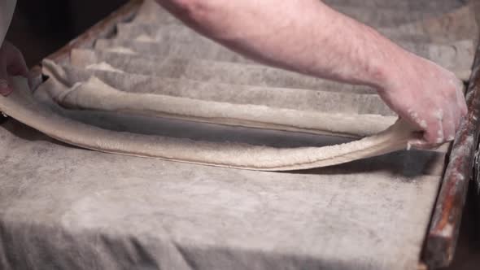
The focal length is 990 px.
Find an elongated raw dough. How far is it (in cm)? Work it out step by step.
Pixel: (209, 109)
Opposite edges: (45, 89), (392, 124)
Apparent size = sqrt((392 - 45)**2 + (124 - 89)**2) = 349 px
Actual size ~ 50.0 cm
Distance from the camera = focal length * actual size / apparent size = 990 * 50.0 / 349 = 141.8 cm
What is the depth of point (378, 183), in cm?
126.4
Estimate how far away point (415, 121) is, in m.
1.201
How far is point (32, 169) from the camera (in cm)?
133.3
